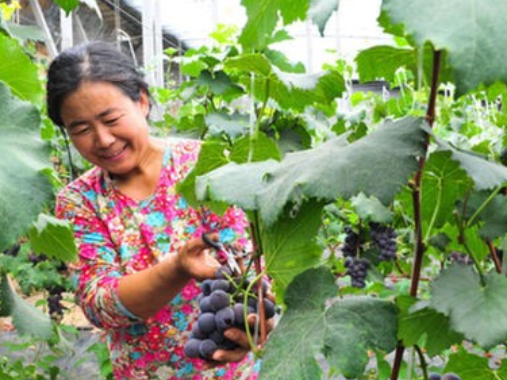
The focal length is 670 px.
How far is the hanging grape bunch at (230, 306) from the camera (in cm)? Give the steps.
Edge pixels: (228, 245), (209, 361)
Real span: about 17.3 cm
Span in pixels = sqrt((228 - 209)^2 + (361 - 245)^2) = 118 px
Distance = focal length * real span / span in pixels = 670 * 17.3 / 118 = 98.2 cm
